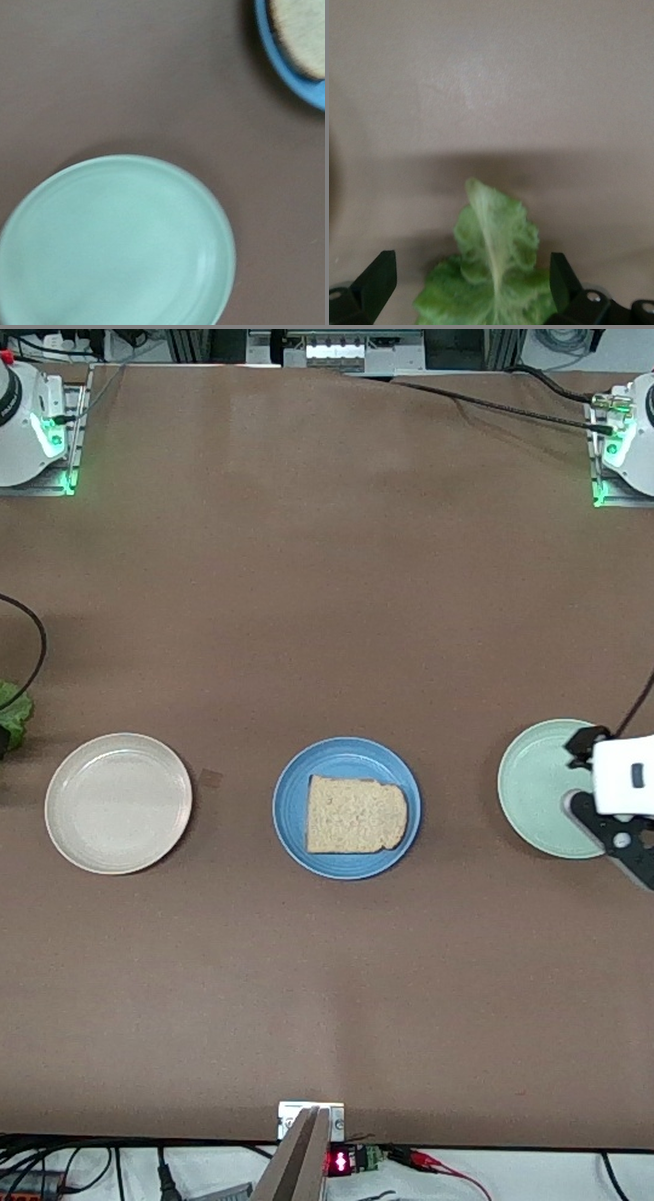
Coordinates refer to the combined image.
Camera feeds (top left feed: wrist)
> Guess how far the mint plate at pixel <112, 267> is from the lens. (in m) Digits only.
0.357
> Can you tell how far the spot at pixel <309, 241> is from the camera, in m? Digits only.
0.414
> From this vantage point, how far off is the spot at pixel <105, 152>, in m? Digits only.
0.350
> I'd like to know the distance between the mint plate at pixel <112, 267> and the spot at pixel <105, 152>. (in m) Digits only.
0.099
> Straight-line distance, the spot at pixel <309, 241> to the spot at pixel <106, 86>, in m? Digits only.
0.240
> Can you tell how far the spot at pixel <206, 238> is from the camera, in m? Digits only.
0.372
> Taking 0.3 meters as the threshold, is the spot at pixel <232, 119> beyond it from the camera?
yes
